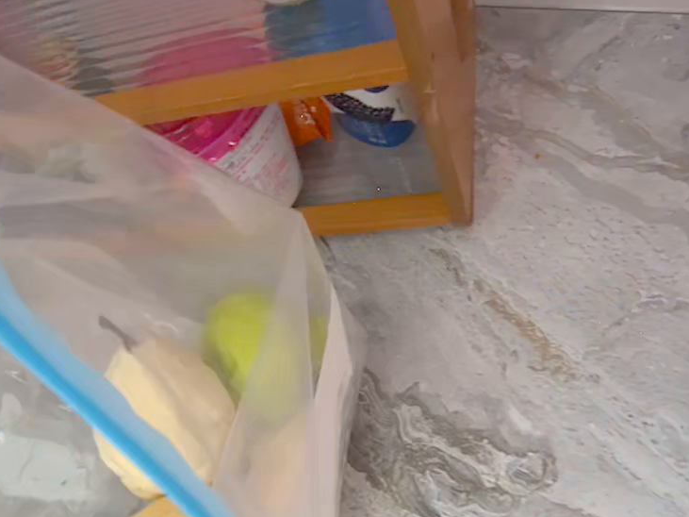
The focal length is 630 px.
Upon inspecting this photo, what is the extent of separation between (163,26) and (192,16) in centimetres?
1.9

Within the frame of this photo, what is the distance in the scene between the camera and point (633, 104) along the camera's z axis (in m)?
0.45

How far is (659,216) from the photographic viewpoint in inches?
16.25

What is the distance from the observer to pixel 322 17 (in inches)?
13.73

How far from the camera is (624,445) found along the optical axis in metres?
0.36

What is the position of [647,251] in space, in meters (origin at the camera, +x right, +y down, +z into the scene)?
(0.185, -0.002, 0.406)

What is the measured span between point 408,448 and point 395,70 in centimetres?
21.2

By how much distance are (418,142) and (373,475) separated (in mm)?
228

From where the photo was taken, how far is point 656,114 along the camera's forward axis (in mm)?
443

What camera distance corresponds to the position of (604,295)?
1.318 feet

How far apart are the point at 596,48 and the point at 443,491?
1.006 feet

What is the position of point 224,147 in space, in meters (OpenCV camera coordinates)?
(-0.072, -0.059, 0.382)

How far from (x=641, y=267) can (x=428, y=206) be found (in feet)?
0.44

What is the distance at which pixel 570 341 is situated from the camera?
1.299ft

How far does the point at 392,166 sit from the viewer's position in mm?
482

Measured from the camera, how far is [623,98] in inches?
17.88

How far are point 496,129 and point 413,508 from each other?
25.4cm

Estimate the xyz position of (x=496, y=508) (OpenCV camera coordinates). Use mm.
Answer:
(89, 138, 367)
